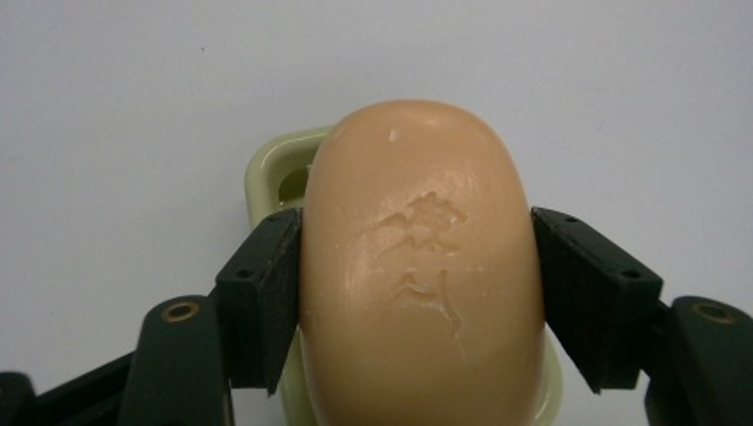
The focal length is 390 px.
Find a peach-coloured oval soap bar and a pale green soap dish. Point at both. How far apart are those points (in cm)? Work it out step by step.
Peach-coloured oval soap bar: pixel (421, 311), depth ≈ 7.5 cm
Pale green soap dish: pixel (281, 162), depth ≈ 14.7 cm
Gap across the image ≈ 5.9 cm
Depth gap = 14.7 - 7.5 = 7.2 cm
Total distance = √(gap across the image² + depth gap²) = √(5.9² + 7.2²) = 9.3 cm
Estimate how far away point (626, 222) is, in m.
0.178
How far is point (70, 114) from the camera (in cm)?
18.3
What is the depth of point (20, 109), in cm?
18.3
